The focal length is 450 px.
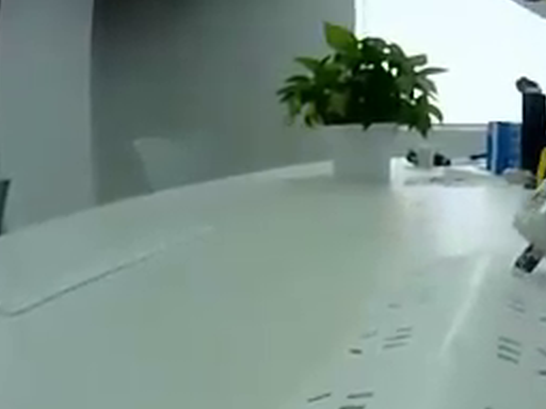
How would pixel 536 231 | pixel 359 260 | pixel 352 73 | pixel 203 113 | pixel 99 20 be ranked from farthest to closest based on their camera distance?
pixel 99 20 > pixel 203 113 > pixel 352 73 > pixel 359 260 > pixel 536 231

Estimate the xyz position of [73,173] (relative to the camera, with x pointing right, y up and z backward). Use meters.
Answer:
(-1.248, 0.233, -2.619)

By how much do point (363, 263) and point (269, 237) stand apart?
0.483 feet

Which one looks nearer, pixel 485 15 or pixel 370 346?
pixel 370 346

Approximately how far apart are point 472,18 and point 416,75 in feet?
5.204

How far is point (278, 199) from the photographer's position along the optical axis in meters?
0.777

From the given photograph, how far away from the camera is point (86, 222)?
0.784m

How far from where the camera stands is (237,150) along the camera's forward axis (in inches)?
114.38

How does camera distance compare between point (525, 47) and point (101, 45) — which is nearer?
point (525, 47)

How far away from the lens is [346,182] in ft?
3.090

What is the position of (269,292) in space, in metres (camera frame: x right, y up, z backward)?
(-0.003, -0.059, -0.299)

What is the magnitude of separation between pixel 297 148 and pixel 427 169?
1.576 m

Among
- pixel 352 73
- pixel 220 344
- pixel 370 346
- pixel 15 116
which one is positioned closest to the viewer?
pixel 370 346

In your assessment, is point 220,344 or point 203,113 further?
point 203,113

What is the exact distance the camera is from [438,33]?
7.423 ft

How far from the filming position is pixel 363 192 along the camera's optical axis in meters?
0.757

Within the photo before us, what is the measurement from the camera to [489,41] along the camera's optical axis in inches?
83.71

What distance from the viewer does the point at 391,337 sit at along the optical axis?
14.8 centimetres

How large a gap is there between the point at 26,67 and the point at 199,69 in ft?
3.865

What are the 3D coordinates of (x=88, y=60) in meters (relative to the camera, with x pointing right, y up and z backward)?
(-1.213, 0.942, -2.635)

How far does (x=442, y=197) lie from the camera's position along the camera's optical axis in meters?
0.662

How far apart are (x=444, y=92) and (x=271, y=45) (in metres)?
1.081

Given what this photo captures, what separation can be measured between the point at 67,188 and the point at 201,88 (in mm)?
1085
